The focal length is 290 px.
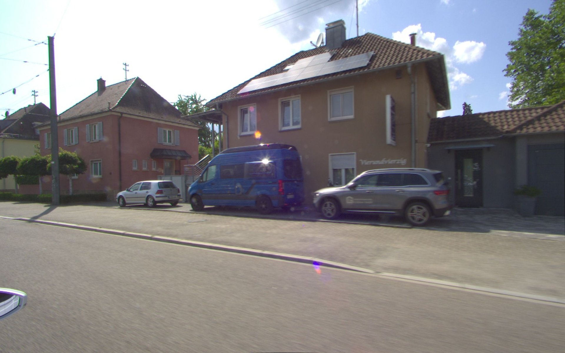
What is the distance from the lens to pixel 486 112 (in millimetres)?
12894

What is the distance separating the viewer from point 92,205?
60.4 feet

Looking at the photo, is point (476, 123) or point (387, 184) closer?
point (387, 184)

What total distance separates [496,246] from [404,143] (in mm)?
5950

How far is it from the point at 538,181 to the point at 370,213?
634cm

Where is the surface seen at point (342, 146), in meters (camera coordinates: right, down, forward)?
(2.68, -1.52, 13.03)

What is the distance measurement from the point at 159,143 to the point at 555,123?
26.2 m

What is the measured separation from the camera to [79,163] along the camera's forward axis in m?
21.3

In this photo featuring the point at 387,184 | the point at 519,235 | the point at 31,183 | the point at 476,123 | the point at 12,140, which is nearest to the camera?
the point at 519,235

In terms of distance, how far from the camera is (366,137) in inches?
490

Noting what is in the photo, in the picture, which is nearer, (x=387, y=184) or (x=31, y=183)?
(x=387, y=184)

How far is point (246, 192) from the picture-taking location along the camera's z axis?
1220 cm

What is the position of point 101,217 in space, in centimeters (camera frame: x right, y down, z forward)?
(-774, 144, 1229)

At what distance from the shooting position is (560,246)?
6.24 m

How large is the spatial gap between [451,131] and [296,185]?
715cm

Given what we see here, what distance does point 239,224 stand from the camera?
9905mm

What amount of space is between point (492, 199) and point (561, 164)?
234 cm

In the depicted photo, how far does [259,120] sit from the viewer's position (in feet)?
50.5

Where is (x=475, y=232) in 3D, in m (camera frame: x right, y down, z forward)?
(5.18, 1.30, 7.78)

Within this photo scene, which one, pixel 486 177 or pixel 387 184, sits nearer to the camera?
pixel 387 184

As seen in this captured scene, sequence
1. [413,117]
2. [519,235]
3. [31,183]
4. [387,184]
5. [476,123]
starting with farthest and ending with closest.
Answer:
[31,183] → [476,123] → [413,117] → [387,184] → [519,235]

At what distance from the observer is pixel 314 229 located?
8620 mm

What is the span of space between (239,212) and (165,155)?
15061 mm
